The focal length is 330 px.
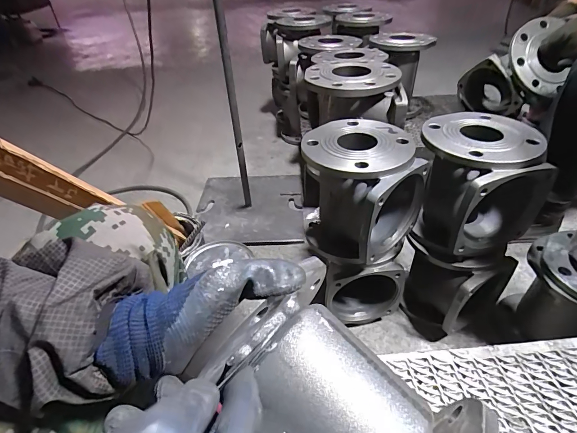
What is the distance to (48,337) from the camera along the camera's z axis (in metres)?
0.203

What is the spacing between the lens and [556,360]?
44.1cm

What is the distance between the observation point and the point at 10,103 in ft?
6.305

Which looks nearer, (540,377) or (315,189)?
(540,377)

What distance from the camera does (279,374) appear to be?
25.7 centimetres

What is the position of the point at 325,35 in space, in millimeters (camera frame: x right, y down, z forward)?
(112, -547, 996)

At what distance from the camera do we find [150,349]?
230 mm

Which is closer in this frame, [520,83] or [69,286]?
[69,286]

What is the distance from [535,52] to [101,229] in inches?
35.84

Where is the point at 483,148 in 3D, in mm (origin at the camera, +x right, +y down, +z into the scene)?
(289, -100, 489)

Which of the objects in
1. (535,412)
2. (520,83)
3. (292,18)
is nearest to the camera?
(535,412)

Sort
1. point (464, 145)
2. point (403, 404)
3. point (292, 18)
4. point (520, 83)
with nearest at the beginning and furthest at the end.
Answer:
1. point (403, 404)
2. point (464, 145)
3. point (520, 83)
4. point (292, 18)

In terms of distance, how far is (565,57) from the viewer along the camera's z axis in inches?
27.14

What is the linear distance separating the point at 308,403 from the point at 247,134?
1273mm

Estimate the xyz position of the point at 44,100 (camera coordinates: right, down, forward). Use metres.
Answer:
(-1.371, -0.655, 1.858)

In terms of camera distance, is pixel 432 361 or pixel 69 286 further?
pixel 432 361

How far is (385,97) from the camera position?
0.637 meters

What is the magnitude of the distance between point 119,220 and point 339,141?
359 millimetres

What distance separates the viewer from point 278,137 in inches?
54.71

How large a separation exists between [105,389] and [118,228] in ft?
0.463

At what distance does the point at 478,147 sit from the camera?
490mm

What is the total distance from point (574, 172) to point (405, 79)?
1.583 feet
